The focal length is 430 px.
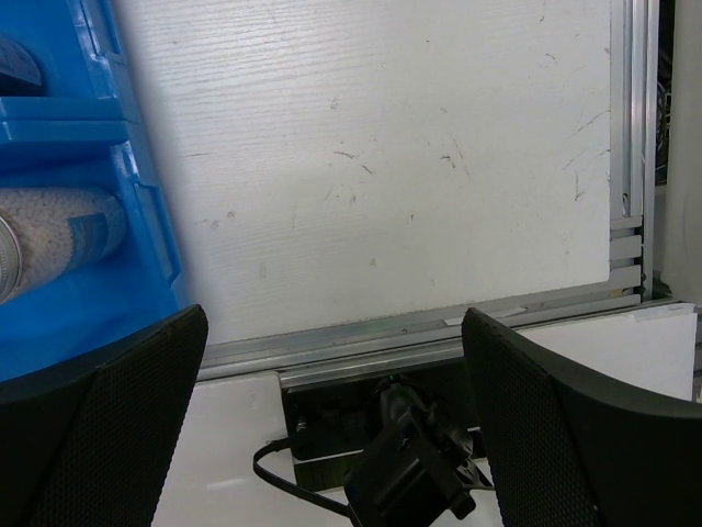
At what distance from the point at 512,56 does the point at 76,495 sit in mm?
383

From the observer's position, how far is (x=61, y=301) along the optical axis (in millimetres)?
340

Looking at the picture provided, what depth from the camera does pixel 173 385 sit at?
0.123 meters

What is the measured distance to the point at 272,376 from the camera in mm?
372

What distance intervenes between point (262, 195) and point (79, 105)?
0.135 m

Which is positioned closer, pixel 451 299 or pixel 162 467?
pixel 162 467

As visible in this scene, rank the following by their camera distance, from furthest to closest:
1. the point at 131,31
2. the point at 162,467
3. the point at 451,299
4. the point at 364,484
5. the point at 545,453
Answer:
1. the point at 451,299
2. the point at 131,31
3. the point at 364,484
4. the point at 162,467
5. the point at 545,453

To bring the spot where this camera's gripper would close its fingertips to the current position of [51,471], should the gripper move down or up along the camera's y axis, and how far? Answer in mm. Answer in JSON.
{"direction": "down", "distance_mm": 18}

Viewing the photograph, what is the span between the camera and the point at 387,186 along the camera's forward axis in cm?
35.2

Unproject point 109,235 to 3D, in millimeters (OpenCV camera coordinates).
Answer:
(-166, -24, 291)

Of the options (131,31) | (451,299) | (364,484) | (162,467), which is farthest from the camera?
(451,299)

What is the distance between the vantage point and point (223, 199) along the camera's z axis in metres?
0.340

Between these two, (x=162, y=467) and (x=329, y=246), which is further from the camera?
(x=329, y=246)

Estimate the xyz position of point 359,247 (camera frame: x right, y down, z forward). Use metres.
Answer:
(0.007, -0.019, 0.361)

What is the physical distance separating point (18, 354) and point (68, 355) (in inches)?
2.40

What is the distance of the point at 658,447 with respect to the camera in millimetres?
55

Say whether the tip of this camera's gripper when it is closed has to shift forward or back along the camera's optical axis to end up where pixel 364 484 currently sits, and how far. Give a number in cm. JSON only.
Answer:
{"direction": "forward", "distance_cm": 11.9}

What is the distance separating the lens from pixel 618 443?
63 mm

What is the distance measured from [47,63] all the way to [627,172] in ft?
1.556

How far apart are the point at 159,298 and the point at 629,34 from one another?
0.422 m

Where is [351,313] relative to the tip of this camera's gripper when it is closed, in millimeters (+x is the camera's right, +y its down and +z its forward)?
(7, 21, 224)

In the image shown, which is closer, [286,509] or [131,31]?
[131,31]

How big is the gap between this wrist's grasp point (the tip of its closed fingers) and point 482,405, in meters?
0.056

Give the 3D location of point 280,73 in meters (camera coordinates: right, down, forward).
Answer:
(-0.054, -0.150, 0.325)

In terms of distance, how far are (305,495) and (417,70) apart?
337 millimetres

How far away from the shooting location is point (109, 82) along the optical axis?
264 millimetres

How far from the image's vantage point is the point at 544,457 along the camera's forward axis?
0.285ft
